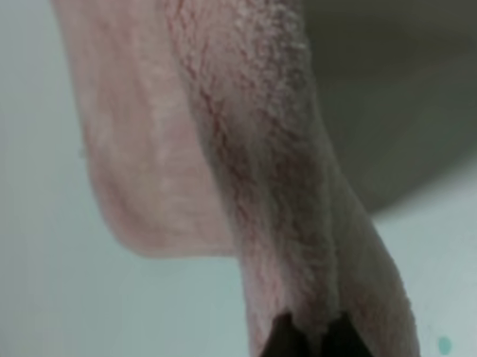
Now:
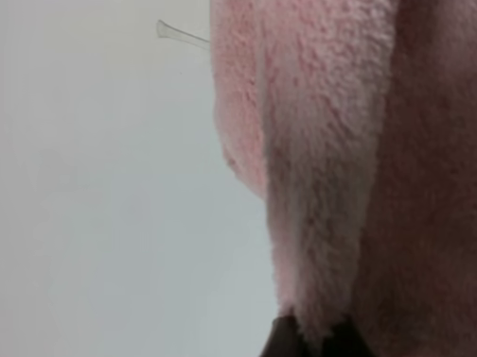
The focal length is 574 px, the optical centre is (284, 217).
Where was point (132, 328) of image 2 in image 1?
[100, 335]
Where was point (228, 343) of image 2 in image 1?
[155, 333]
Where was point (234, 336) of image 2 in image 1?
[158, 328]
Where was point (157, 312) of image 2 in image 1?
[113, 320]
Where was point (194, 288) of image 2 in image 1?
[131, 300]
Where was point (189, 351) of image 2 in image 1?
[135, 344]
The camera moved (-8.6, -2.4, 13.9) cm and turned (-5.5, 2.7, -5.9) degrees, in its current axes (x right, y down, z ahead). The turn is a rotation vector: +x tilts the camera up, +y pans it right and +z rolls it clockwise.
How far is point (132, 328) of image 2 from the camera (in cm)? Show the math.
Match in image 1: (100, 335)
Lens distortion: small
Corrected for the turn = (100, 335) rotated by (5.5, -2.7, 5.9) degrees = (64, 259)
Shift in y = 259 - 328 = -69 px
Pixels from centre = 259 - 217 = 42 px
Depth = (focal length * move down - pixels from centre * move ahead) / shift = (574 * (-2.4) - 42 * 13.9) / (-69) = (-1377.6 - 583.8) / (-69) = -1961.4 / (-69) = 28.4 cm
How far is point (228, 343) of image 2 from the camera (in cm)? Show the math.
Match in image 1: (155, 333)
Lens distortion: small
Corrected for the turn = (155, 333) rotated by (5.5, -2.7, 5.9) degrees = (120, 263)
Shift in x = 120 - 228 = -108 px
Pixels from centre = 120 - 284 = -164 px
Depth = (focal length * move right - pixels from centre * move ahead) / shift = (574 * (-8.6) - (-164) * 13.9) / (-108) = (-4936.4 - (-2279.6)) / (-108) = -2656.8 / (-108) = 24.6 cm
